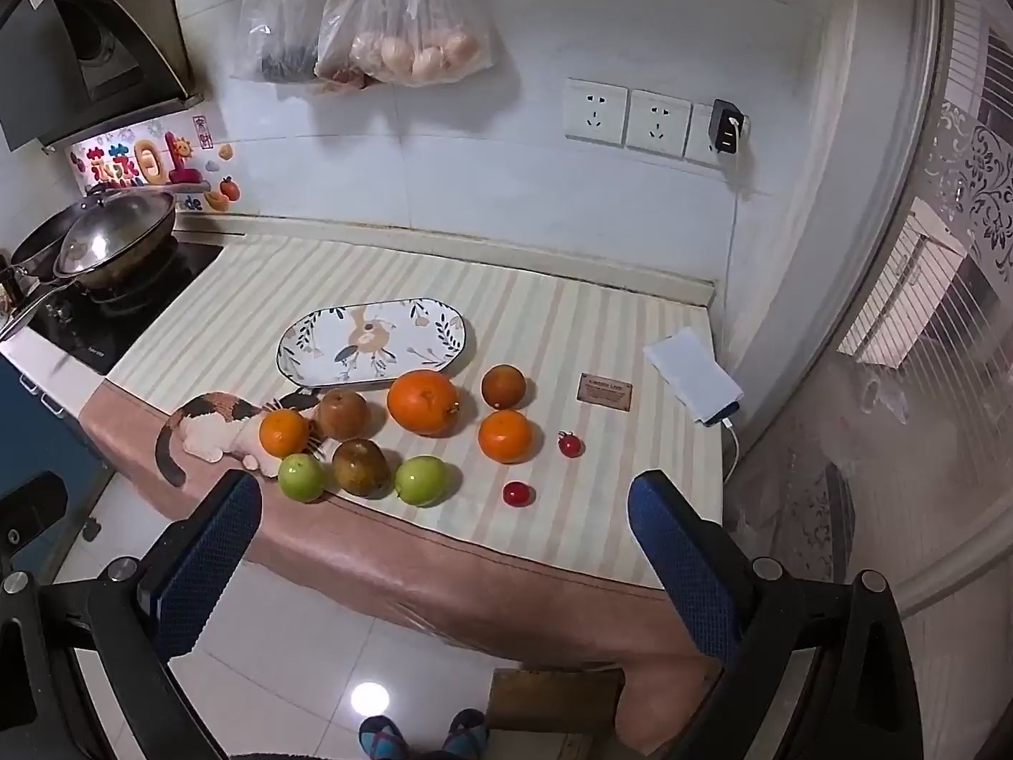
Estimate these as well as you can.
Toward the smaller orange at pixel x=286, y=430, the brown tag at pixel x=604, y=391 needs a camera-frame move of 41.2 cm to the left, 4.1 cm down and 6.6 cm back.
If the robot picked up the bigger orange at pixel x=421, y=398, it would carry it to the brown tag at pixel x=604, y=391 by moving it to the right in the frame.
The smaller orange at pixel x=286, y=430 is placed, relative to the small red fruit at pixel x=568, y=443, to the left in this shot.
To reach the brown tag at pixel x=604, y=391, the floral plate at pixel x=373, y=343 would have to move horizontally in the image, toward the right.
